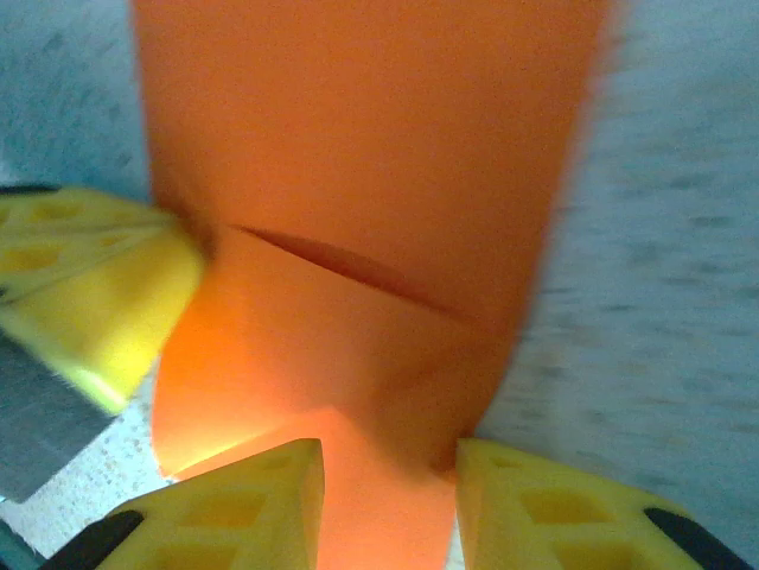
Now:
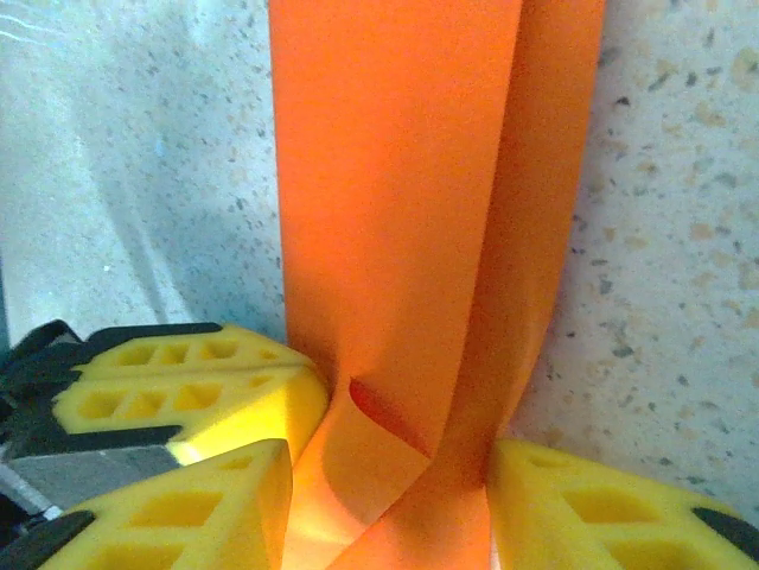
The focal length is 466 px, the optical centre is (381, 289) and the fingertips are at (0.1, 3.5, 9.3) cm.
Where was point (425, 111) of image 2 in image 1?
out of view
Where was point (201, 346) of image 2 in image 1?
[29, 208]
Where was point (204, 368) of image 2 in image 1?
[36, 229]
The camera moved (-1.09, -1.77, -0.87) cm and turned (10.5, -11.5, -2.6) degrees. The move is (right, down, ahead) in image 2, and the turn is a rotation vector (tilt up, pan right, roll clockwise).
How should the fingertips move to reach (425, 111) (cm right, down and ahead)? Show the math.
Same point in image 1: out of view, so can't triangulate
Estimated depth: about 9.6 cm
Right of the camera = (x - centre x) * depth / focal length = (425 - 381) * 9.6 / 466 = 0.9 cm
Down from the camera = (y - centre y) * depth / focal length = (111 - 289) * 9.6 / 466 = -3.7 cm
From the fingertips = (right, down, depth) - fingertips = (0.9, -3.7, 9.6) - (0.1, 3.5, 9.3) = (0.8, -7.2, 0.3) cm
If I closed now, would that point be between the fingertips? no
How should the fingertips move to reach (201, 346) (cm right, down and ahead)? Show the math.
Same point in image 1: (29, 208)
Lens distortion: small
Corrected for the turn = (29, 208) rotated by (-10.5, 11.5, 2.6) degrees = (164, 287)
Shift in y = 287 - 346 = -59 px
Pixels from centre = 287 - 289 = -2 px
Depth = (focal length * move down - pixels from centre * move ahead) / shift = (466 * (-1.77) - (-2) * (-0.87)) / (-59) = (-824.82 - 1.74) / (-59) = -826.56 / (-59) = 14.0 cm
Right of the camera = (x - centre x) * depth / focal length = (201 - 381) * 14.0 / 466 = -5.4 cm
Down from the camera = (y - centre y) * depth / focal length = (346 - 289) * 14.0 / 466 = 1.7 cm
From the fingertips = (right, down, depth) - fingertips = (-5.4, 1.7, 14.0) - (0.1, 3.5, 9.3) = (-5.5, -1.8, 4.7) cm
If I closed now, would that point be between the fingertips? no
